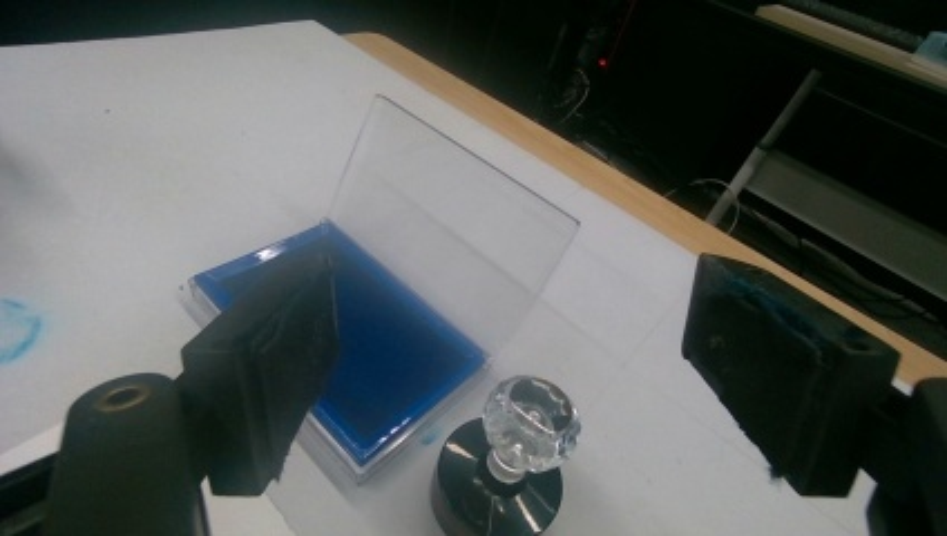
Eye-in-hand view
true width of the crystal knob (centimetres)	3
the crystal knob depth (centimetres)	16
